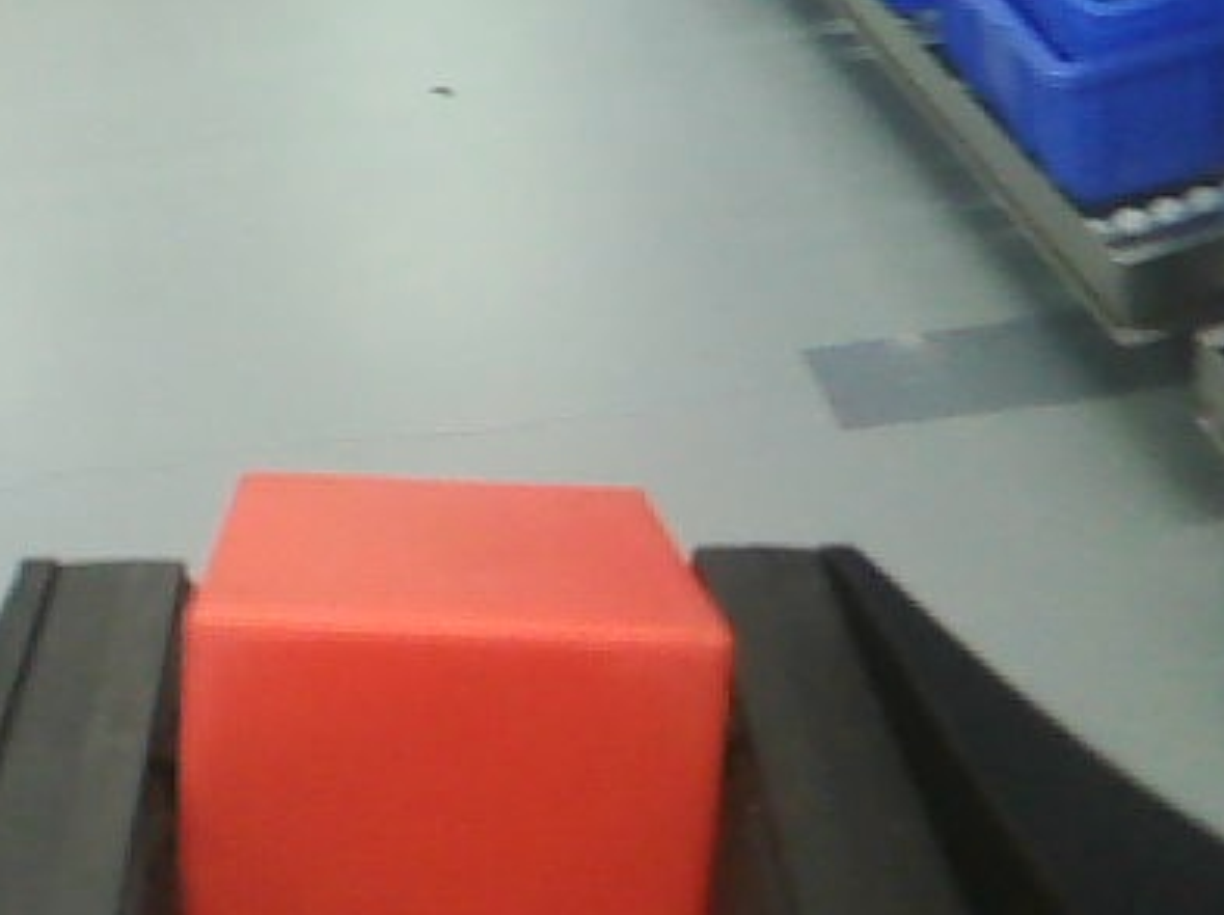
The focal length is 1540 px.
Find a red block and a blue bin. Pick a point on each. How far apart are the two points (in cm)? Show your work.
Red block: pixel (453, 736), depth ≈ 9.6 cm
Blue bin: pixel (1172, 113), depth ≈ 141.6 cm
Gap in the image plane ≈ 69.2 cm
Depth gap = 141.6 − 9.6 = 132.0 cm
Distance = √(gap in the image plane² + depth gap²) = √(69.2² + 132.0²) = 149.0 cm
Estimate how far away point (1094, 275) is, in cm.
145.0
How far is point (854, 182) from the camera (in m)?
1.886
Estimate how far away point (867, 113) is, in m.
2.012
